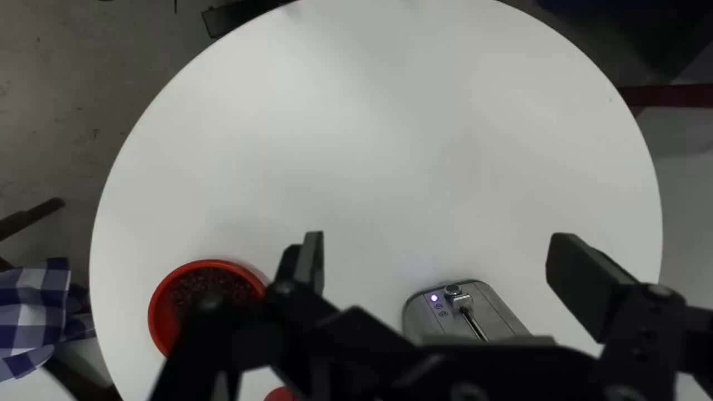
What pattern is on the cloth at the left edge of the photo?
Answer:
The cloth has a blue and white checked pattern.
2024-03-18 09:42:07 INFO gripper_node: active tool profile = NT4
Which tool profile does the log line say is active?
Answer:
NT4
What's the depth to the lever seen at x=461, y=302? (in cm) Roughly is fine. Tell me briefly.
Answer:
57 cm.
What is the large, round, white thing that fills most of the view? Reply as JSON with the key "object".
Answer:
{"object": "table"}
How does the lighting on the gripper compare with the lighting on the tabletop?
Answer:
The gripper is very dark, almost a silhouette, while the tabletop is brightly lit.
